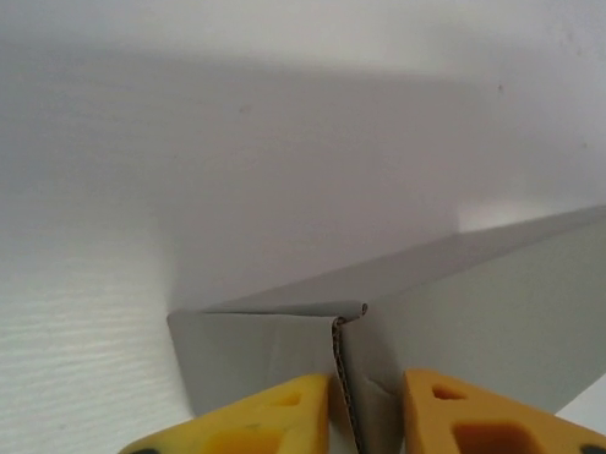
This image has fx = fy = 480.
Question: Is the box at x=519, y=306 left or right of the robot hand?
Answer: Right.

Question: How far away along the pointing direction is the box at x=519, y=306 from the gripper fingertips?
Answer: 3.7 cm.

